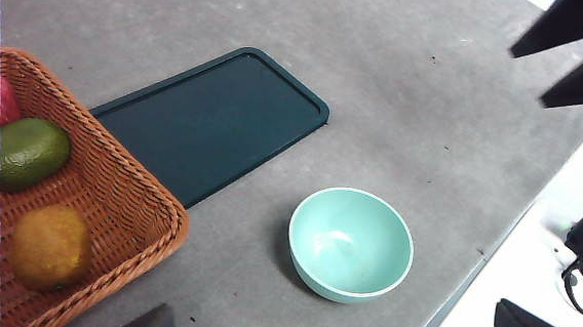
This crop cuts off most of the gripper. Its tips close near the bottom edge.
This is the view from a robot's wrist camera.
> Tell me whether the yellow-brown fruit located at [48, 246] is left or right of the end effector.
left
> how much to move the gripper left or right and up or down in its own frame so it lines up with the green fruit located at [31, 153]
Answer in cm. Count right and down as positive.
-26.6, 3.1
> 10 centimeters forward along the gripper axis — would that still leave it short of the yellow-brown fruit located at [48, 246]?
yes
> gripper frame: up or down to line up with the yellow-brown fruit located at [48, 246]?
down
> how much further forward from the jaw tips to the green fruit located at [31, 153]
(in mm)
292
